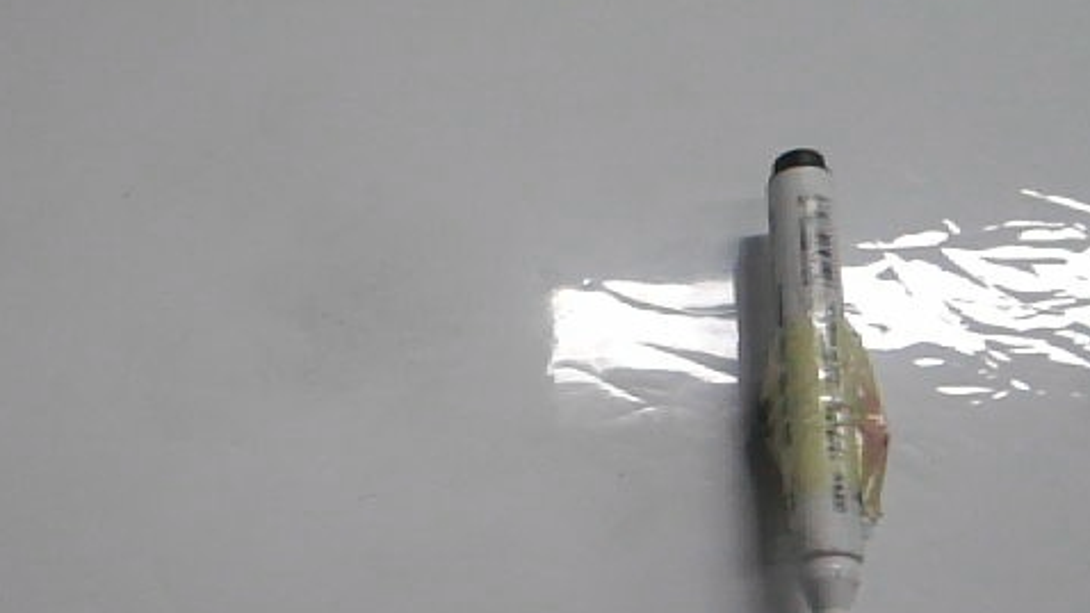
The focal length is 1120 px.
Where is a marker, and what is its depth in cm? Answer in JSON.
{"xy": [822, 397], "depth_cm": 25.7}
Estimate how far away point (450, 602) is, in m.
0.267
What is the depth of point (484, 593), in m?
0.268
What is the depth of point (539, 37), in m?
0.322
